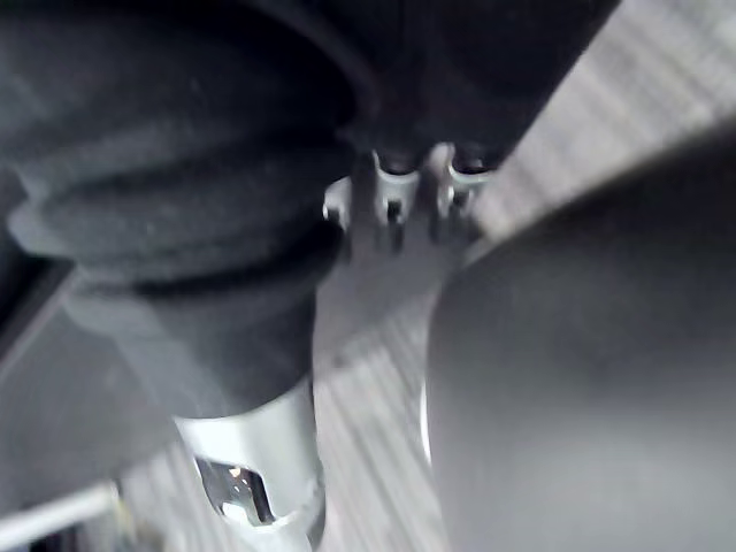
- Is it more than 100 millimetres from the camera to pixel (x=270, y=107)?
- No.
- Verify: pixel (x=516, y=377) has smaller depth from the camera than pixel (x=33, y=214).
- No.
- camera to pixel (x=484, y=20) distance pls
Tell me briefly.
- Estimated at 56 millimetres.
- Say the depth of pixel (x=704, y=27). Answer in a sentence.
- I'd estimate 471 millimetres.
